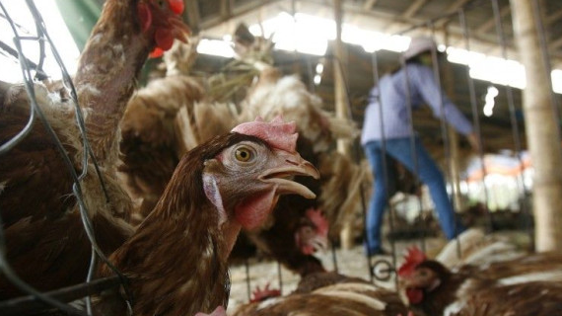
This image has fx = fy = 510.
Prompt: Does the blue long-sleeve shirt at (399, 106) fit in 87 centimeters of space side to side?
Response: yes

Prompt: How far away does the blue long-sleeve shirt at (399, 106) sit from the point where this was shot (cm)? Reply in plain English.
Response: The camera is separated from the blue long-sleeve shirt at (399, 106) by 350.8 centimeters.

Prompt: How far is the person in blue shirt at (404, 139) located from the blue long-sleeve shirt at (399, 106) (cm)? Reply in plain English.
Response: The distance from the person in blue shirt at (404, 139) to the blue long-sleeve shirt at (399, 106) is 23.5 centimeters.

